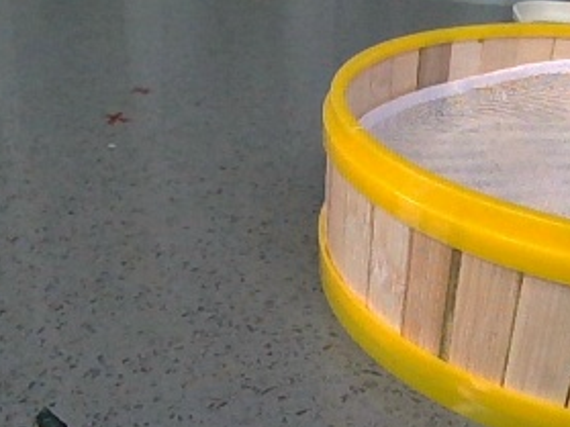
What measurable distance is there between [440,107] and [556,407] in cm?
17.6

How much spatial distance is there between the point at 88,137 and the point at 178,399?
21.6 cm

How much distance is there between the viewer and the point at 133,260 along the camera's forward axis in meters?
0.305

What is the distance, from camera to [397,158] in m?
0.225

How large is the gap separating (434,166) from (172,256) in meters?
0.105

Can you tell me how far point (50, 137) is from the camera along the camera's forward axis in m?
0.417

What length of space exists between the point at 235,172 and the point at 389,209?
0.166m

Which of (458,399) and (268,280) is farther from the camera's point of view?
(268,280)

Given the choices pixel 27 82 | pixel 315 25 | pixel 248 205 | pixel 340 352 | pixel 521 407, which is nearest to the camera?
pixel 521 407

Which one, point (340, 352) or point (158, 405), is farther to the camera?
point (340, 352)

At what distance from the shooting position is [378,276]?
23.6 cm

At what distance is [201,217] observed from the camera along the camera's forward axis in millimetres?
338

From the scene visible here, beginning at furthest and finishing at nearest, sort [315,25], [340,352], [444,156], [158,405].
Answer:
[315,25], [444,156], [340,352], [158,405]

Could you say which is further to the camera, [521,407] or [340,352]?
[340,352]

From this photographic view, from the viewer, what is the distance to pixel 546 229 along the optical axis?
191mm

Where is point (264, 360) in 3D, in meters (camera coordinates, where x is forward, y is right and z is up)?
(0.249, -0.006, -0.045)

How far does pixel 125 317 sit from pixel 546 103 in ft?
0.694

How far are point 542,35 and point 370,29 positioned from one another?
293mm

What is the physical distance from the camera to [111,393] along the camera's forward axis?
23.5 centimetres

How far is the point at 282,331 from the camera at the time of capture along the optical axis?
26.3 centimetres

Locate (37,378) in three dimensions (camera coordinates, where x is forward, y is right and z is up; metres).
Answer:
(0.241, -0.072, -0.049)

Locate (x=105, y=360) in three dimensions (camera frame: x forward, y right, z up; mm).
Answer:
(249, -54, -45)

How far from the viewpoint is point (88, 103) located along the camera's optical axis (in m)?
0.466
